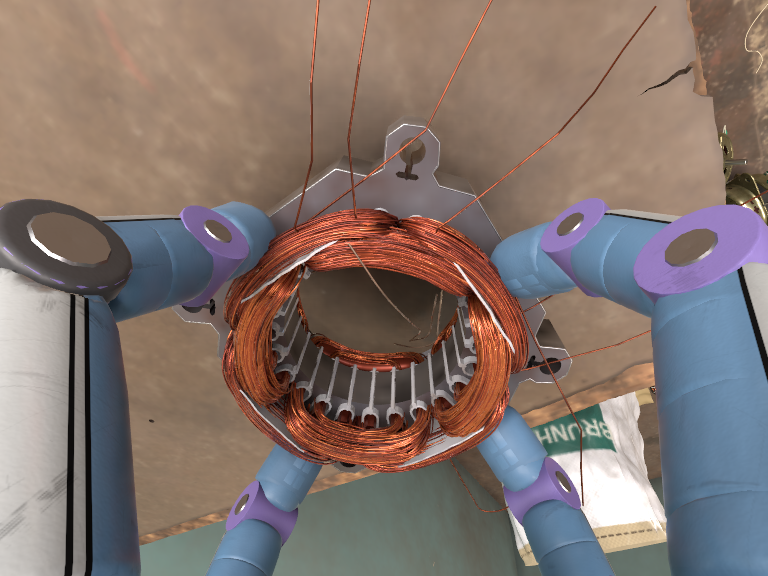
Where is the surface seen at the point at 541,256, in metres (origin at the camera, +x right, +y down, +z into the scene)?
(0.045, -0.009, 0.127)

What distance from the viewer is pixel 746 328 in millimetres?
63

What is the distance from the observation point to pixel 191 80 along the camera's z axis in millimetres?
174

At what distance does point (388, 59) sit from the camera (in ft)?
0.543

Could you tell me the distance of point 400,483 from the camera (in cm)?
120.9

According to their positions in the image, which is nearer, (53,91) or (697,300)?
(697,300)

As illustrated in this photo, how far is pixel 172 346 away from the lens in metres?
0.267

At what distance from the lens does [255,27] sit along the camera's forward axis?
0.161 meters

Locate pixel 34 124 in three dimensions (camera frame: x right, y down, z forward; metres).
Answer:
(-0.148, -0.069, 0.188)

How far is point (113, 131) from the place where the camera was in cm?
18.8

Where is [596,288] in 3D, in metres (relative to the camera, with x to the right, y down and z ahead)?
(0.052, 0.000, 0.108)

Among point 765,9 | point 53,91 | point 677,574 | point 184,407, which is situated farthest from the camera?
point 765,9

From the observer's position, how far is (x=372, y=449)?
17.5cm

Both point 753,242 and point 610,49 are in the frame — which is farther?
point 610,49

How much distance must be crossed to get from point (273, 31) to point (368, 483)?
1083 millimetres

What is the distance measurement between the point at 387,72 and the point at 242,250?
95 millimetres

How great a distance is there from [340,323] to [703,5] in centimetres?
89.3

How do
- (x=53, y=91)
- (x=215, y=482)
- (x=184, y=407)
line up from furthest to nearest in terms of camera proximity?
(x=215, y=482) → (x=184, y=407) → (x=53, y=91)

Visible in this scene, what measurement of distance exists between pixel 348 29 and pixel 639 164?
128 millimetres

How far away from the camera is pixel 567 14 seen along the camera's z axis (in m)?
0.154

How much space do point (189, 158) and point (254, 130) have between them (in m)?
0.033

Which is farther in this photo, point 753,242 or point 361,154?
point 361,154

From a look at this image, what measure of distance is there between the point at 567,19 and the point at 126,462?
18.0 centimetres
